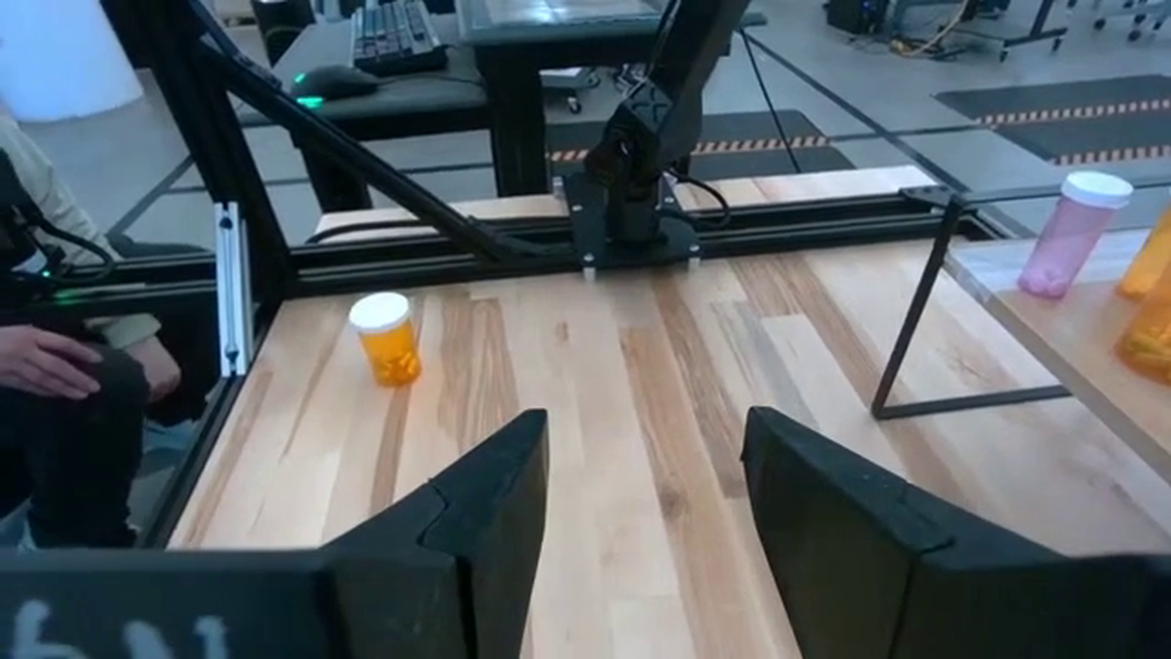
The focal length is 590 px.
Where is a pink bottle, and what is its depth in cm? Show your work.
Location: (1095, 193)
Endpoints: (1043, 296), (1105, 174)
Apparent span = √((1105 − 1043)² + (296 − 174)²) = 137 px
True span ≈ 6.5 cm
Depth = focal length × true span / apparent span = 590 × 6.5 / 137 = 28.0 cm
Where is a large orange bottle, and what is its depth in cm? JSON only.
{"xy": [1128, 290], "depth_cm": 31.0}
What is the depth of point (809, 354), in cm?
50.4
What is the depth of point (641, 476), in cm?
41.1
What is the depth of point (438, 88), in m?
0.897
